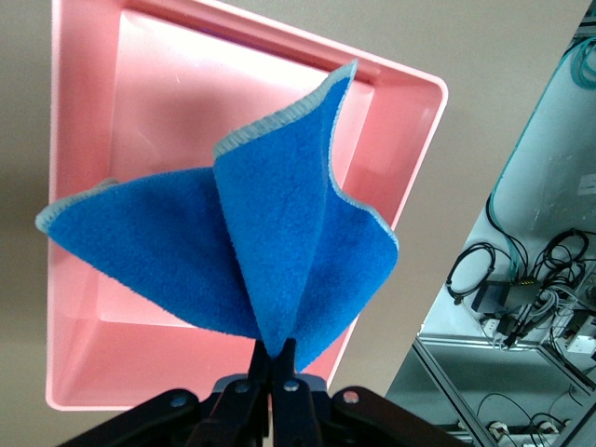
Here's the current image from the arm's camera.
Depth of the surface at 248,61 from the viewer? I need it in inches. Answer in JSON.
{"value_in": 11.9}
If you measured straight from the surface at 248,61 to the surface at 210,348 with a ruler, what would you get? I need it in inches. Answer in JSON.
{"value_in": 11.4}
Which is nearest the camera out of the surface at 149,192 and the surface at 10,296? Answer in JSON.
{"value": "surface at 149,192"}
So is the surface at 210,348 further from the camera than 6.5 inches, would you say? Answer in JSON.
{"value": true}
I need the actual distance from the surface at 274,69 to the surface at 237,213, not the on-screen one. I need it in inches. Answer in JSON.
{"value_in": 8.3}
Distance of the surface at 237,213 from the lens? I need it in inches. Answer in JSON.
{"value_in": 5.6}
Give me the depth of the surface at 461,18. I need it in inches. Answer in JSON.
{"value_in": 12.8}
distance from camera to the surface at 274,69? I need it in inches. Answer in JSON.
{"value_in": 12.2}
